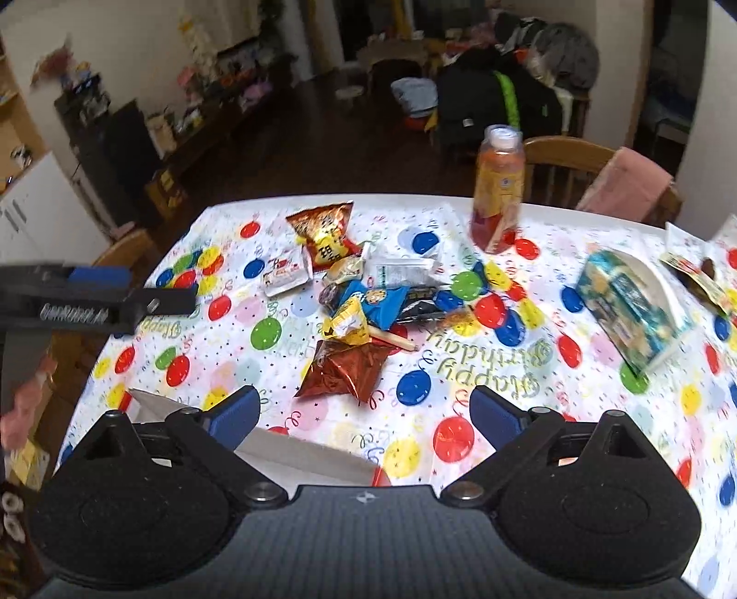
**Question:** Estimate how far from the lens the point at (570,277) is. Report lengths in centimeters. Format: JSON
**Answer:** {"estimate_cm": 43.8}

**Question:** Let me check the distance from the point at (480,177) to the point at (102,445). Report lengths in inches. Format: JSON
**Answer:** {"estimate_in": 18.2}

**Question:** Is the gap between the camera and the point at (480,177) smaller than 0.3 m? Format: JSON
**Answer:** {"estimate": false}

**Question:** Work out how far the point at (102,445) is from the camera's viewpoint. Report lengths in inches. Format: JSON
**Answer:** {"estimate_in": 2.5}

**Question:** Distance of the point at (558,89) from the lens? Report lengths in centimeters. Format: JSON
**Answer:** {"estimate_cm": 137.6}

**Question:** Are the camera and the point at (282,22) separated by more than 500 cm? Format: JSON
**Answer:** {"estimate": false}

